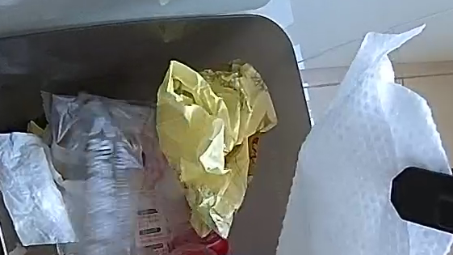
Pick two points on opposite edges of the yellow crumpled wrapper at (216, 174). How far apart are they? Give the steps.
Actual size ≈ 10.1 cm
Opposite edges: (216, 69), (216, 236)
Size in pixels = 236 - 69 = 167 px
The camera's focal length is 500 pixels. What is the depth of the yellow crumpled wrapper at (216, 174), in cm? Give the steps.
Depth = focal length · actual size / size in pixels = 500 · 10.1 / 167 = 30.2 cm
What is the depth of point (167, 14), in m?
0.27
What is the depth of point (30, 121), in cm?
32.2
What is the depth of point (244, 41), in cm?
28.8
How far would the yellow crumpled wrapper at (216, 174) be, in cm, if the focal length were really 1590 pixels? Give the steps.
Depth = focal length · actual size / size in pixels = 1590 · 10.1 / 167 = 96.2 cm
